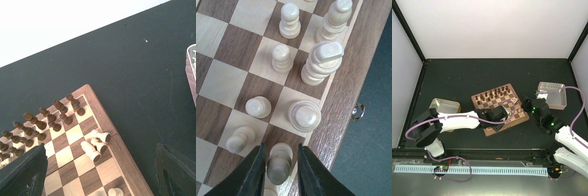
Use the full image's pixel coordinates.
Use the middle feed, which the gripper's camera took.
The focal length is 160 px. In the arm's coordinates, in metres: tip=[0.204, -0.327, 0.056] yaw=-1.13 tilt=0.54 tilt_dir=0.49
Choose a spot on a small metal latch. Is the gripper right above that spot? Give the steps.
Small metal latch: pixel (358, 111)
Where the gripper would land: (282, 154)
Error right in the image ~ 0.062 m
Error up in the image ~ 0.027 m
Image right, in the arm's axes = (cos(yaw), sin(yaw)) = (cos(-1.13), sin(-1.13)) = (0.427, -0.904)
Image up, in the arm's axes = (-sin(yaw), cos(yaw)) = (0.904, 0.427)
Move = error right * image right + error up * image up = 0.062 * (0.427, -0.904) + 0.027 * (0.904, 0.427) = (0.051, -0.045) m
Target = tip + move = (0.204, -0.327) + (0.051, -0.045) = (0.255, -0.372) m
Distance to move = sqrt(0.051**2 + (-0.045)**2) = 0.068 m
Lined up (within 0.02 m)? 0.068 >= 0.02, so no
